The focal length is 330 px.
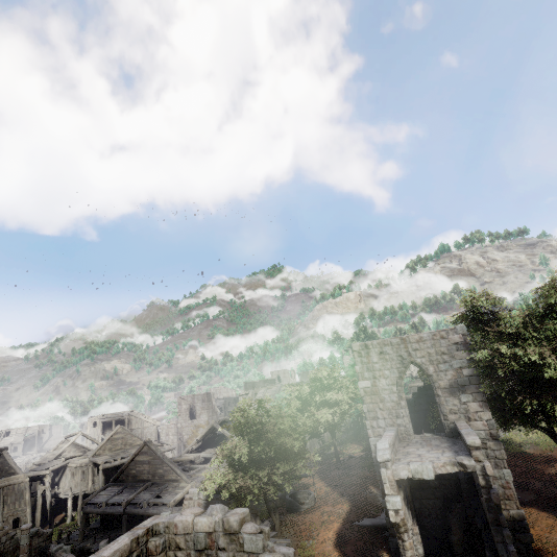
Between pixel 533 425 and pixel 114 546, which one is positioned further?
pixel 533 425

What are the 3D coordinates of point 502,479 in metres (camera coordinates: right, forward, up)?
(10.37, 15.89, -9.41)

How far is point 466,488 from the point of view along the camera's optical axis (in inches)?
598

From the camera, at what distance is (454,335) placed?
711 inches

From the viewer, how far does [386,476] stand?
12.5 metres

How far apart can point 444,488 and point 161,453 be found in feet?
67.9

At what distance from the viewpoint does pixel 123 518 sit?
78.1 ft

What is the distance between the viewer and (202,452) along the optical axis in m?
36.0

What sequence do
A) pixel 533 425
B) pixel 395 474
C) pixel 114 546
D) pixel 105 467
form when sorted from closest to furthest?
pixel 114 546, pixel 395 474, pixel 533 425, pixel 105 467

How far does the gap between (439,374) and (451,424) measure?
238 cm

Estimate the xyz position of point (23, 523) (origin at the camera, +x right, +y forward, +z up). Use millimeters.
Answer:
(-25122, 32189, -24199)

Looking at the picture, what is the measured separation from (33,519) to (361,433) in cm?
4145

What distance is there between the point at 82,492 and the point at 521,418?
43699 mm

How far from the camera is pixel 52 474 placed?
40.1 metres

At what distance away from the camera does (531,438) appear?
1041 inches

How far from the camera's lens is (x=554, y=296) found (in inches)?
633

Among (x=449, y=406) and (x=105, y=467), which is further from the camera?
(x=105, y=467)

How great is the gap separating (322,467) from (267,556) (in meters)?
23.5

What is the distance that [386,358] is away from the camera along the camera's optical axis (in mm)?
18992

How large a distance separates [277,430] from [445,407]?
347 inches

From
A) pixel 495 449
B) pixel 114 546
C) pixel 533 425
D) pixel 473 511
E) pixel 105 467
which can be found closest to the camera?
pixel 114 546

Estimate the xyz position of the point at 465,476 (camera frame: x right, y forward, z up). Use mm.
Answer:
(8504, 15524, -9082)

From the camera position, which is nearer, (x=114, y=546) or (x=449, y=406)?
(x=114, y=546)
